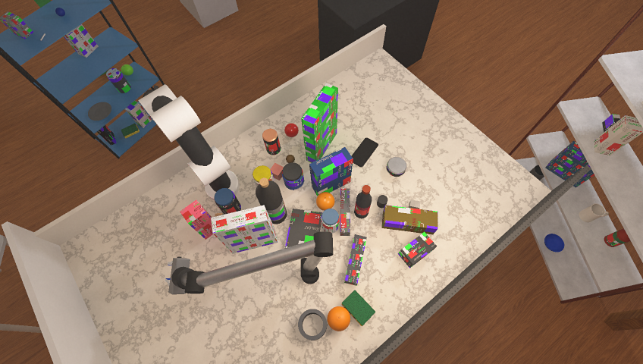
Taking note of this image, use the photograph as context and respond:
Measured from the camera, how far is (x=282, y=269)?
1.36 m

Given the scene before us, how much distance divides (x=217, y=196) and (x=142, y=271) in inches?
16.64

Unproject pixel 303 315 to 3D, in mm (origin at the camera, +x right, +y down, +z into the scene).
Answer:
(-64, 474, 1244)

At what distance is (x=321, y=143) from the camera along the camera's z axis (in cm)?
147.5

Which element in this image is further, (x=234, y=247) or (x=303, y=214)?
(x=303, y=214)

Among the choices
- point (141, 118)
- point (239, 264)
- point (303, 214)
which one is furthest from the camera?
point (141, 118)

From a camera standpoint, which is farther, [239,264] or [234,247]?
[234,247]

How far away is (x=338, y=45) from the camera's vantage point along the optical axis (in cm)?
214.6

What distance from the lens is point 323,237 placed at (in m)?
0.96

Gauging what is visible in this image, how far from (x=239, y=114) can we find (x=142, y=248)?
0.69 metres

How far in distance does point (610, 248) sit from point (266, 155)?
1726 millimetres

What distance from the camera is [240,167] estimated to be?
1567 mm

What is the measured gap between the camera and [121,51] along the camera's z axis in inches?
79.58

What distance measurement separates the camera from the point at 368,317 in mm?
1247

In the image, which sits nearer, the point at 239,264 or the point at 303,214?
the point at 239,264

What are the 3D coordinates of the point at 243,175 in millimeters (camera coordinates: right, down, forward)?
(-345, -29, 1550)

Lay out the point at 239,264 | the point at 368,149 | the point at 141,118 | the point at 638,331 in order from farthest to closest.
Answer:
the point at 141,118, the point at 638,331, the point at 368,149, the point at 239,264

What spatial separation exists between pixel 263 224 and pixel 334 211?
291 millimetres

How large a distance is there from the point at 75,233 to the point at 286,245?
0.88m

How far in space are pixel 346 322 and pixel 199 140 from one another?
82.0cm

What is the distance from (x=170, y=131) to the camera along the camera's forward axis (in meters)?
1.14

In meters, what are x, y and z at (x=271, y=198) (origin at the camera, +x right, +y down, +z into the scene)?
(-0.178, 0.057, 1.231)

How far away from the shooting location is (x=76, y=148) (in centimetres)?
241.3
